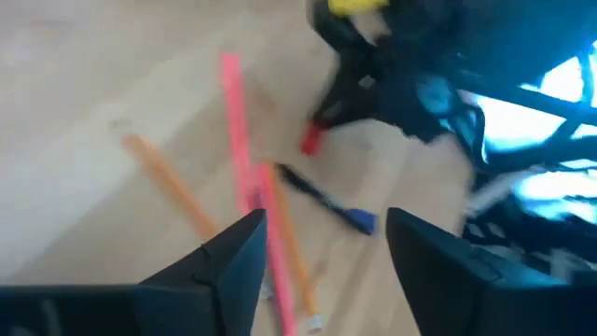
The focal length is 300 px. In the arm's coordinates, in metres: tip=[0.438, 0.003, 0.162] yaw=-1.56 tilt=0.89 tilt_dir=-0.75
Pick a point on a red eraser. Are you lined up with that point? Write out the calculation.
Red eraser: at (313, 135)
Going straight down, the gripper lands at: (178, 236)
Offset right in the picture ≈ 0.135 m
Offset up in the picture ≈ 0.113 m
Picture right, in the arm's axes = (cos(yaw), sin(yaw)) = (cos(-1.56), sin(-1.56)) = (0.011, -1.000)
Picture up, in the arm's axes = (-sin(yaw), cos(yaw)) = (1.000, 0.011)
Move = offset right × picture right + offset up × picture up = 0.135 × (0.011, -1.000) + 0.113 × (1.000, 0.011) = (0.114, -0.134) m
Target = tip + move = (0.438, 0.003) + (0.114, -0.134) = (0.552, -0.131) m
Distance to move = √(0.114² + (-0.134)²) = 0.176 m
Lined up (within 0.02 m)? 0.176 ≥ 0.02, so no
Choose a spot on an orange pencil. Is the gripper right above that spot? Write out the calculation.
Orange pencil: at (144, 150)
Going straight down, the gripper lands at: (178, 236)
Offset right in the picture ≈ -0.031 m
Offset up in the picture ≈ 0.062 m
Picture right, in the arm's axes = (cos(yaw), sin(yaw)) = (cos(-1.56), sin(-1.56)) = (0.011, -1.000)
Picture up, in the arm's axes = (-sin(yaw), cos(yaw)) = (1.000, 0.011)
Move = offset right × picture right + offset up × picture up = -0.031 × (0.011, -1.000) + 0.062 × (1.000, 0.011) = (0.062, 0.032) m
Target = tip + move = (0.438, 0.003) + (0.062, 0.032) = (0.500, 0.035) m
Distance to move = √(0.062² + 0.032²) = 0.070 m
Lined up (within 0.02 m)? 0.070 ≥ 0.02, so no
